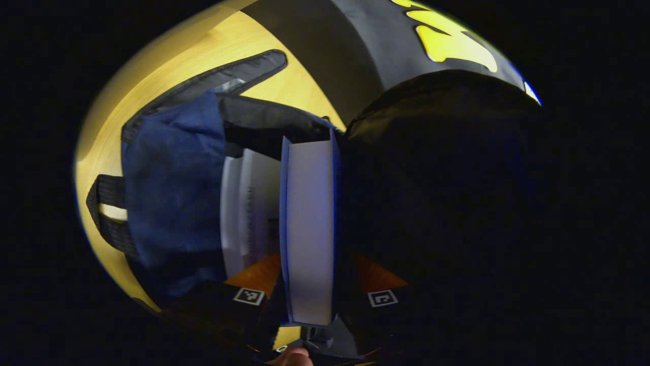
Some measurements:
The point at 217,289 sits 5.0 cm from the camera.
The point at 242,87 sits 16.7 cm from the camera.
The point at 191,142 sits 9.7 cm from the camera.
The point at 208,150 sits 11.7 cm from the camera.
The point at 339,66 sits 31.3 cm from the camera.
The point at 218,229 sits 12.6 cm from the camera.
